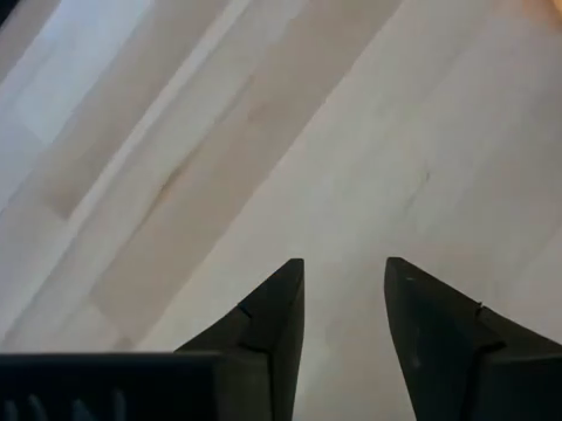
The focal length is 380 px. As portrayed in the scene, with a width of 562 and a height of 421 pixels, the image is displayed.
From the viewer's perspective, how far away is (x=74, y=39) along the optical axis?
0.917ft

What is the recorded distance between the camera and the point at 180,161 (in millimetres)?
244

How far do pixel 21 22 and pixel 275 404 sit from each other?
1.126 ft

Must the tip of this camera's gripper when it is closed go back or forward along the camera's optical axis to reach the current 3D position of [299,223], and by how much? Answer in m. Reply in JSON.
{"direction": "forward", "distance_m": 0.110}

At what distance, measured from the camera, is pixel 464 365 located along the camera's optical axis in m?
0.06

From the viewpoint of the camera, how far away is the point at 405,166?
0.675 ft

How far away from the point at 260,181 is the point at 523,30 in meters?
0.17

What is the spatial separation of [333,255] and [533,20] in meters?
0.17

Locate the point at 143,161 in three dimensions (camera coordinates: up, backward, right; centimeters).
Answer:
(3.1, -25.2, -8.9)

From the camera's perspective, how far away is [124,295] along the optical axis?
243mm

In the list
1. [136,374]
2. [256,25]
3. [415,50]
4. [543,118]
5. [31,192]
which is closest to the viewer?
[136,374]

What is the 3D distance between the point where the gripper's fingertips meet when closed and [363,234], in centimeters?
10.3

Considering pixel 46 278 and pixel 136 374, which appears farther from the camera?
pixel 46 278

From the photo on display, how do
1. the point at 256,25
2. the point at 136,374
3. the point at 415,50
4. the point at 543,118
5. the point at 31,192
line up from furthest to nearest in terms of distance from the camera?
the point at 31,192 → the point at 256,25 → the point at 415,50 → the point at 543,118 → the point at 136,374

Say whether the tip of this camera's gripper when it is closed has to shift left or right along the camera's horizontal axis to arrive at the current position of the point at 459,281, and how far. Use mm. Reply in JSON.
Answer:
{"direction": "right", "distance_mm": 75}

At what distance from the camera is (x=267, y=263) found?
22.1 cm

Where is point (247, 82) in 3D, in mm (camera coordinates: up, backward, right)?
(80, -238, -20)

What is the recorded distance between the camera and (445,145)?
0.20 meters

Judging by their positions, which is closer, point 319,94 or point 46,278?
point 319,94

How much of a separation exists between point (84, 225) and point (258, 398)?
239 millimetres

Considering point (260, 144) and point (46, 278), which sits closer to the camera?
point (260, 144)

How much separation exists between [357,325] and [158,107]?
18.5 cm

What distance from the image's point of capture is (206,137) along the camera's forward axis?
0.792ft

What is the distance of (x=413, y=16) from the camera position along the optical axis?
8.46 inches

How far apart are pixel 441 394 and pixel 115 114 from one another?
0.26 metres

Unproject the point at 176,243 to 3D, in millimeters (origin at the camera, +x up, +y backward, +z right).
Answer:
(-21, -238, -64)

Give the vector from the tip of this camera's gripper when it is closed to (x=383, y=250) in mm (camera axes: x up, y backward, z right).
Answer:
(-2, -95, 38)
